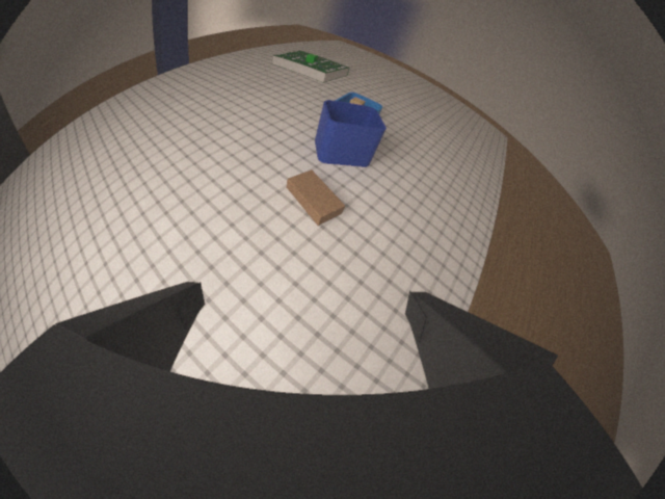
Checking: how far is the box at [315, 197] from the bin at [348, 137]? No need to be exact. roughly 124 millimeters
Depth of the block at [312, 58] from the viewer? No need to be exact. roughly 607 millimeters
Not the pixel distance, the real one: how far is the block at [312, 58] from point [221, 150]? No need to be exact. roughly 499 millimeters
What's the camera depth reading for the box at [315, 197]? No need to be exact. roughly 348 millimeters
